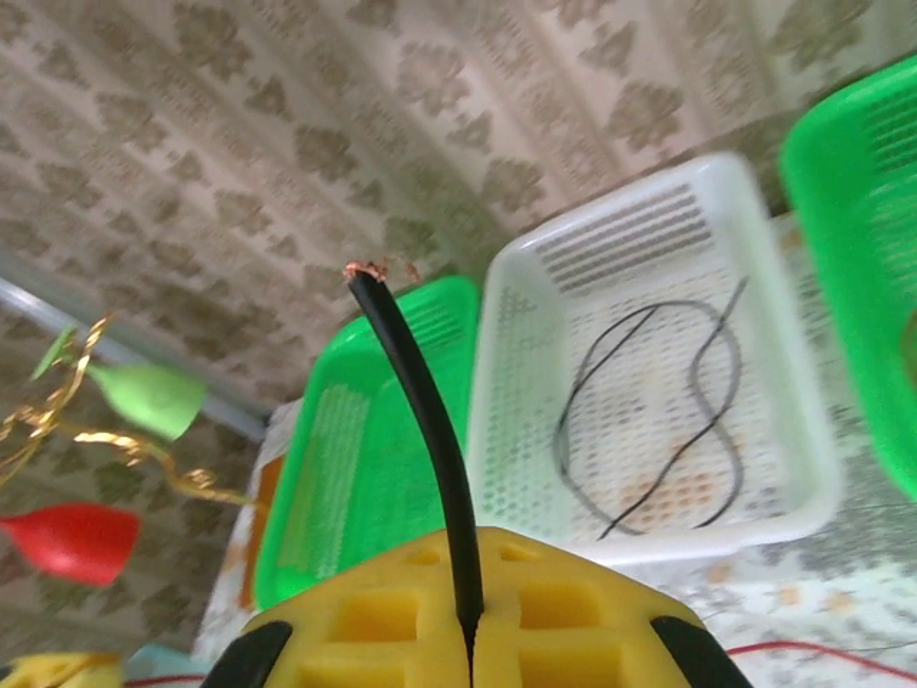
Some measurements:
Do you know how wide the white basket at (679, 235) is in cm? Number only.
26.2

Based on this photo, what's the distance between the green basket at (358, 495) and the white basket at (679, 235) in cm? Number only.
47.1

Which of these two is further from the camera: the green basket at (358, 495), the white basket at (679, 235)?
green basket

